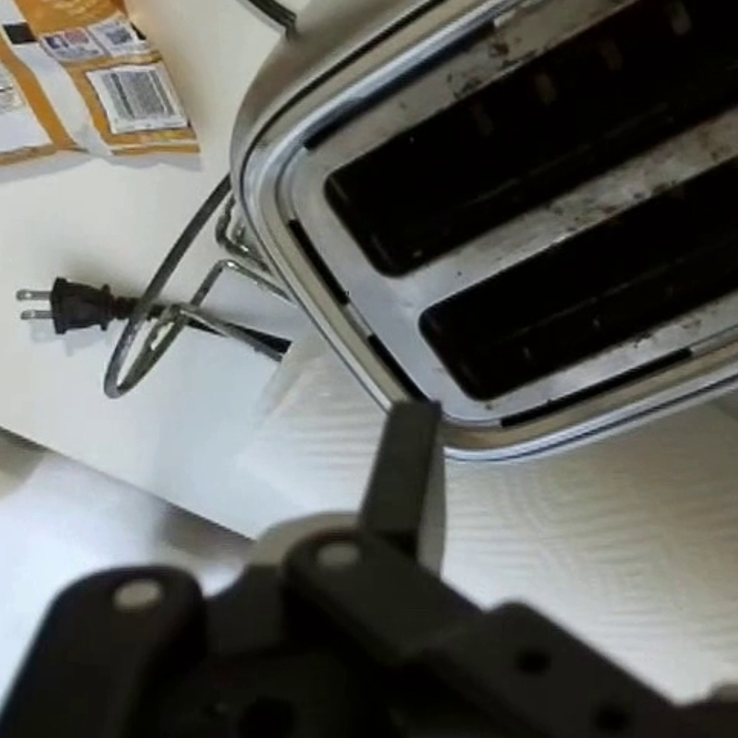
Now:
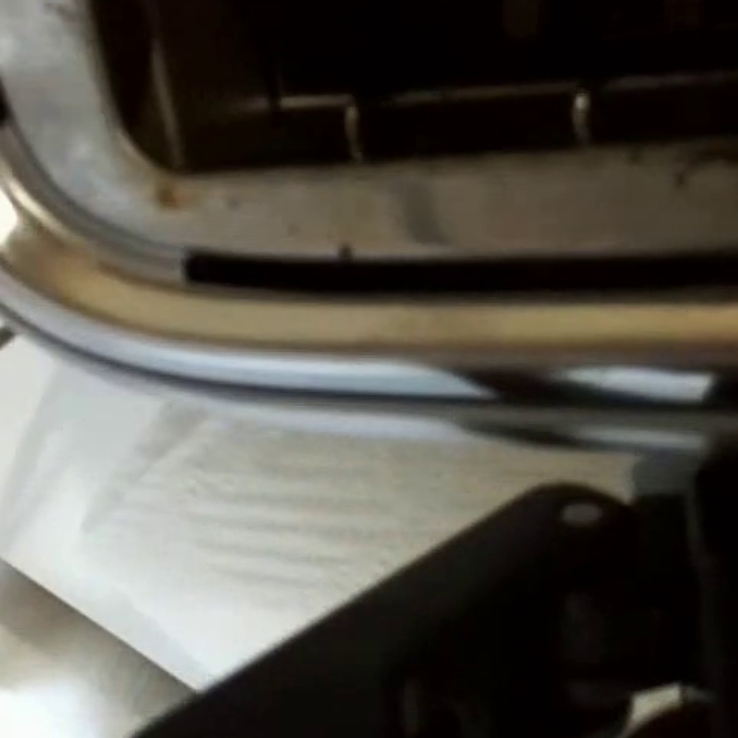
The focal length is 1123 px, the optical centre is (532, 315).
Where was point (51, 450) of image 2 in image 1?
[189, 419]
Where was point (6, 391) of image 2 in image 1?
[155, 386]
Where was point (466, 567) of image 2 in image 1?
on the gripper
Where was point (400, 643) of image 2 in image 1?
on the gripper
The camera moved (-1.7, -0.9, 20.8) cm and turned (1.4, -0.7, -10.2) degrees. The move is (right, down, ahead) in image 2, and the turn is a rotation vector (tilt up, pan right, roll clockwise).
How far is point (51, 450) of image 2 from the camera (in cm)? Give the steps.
Match in image 1: (189, 419)
Lens distortion: small
With the camera's turn undone = (189, 419) rotated by (-1.4, 0.7, 10.2) degrees = (188, 385)
Disparity in x = 188 − 51 = 137 px
Pixels from centre = 188 − 532 = -344 px
Depth = (focal length × move right − pixels from centre × move ahead) ÷ disparity = (1123 × (-1.7) − (-344) × 20.8) ÷ 137 = (-1909.1 − (-7155.2)) ÷ 137 = 5246.1 ÷ 137 = 38.3 cm
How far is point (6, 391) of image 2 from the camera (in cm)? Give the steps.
Match in image 1: (155, 386)
Lens distortion: small
With the camera's turn undone = (155, 386) rotated by (-1.4, 0.7, 10.2) degrees = (161, 347)
Disparity in x = 161 − 6 = 155 px
Pixels from centre = 161 − 532 = -371 px
Depth = (focal length × move right − pixels from centre × move ahead) ÷ disparity = (1123 × (-1.7) − (-371) × 20.8) ÷ 155 = (-1909.1 − (-7716.8)) ÷ 155 = 5807.7 ÷ 155 = 37.5 cm
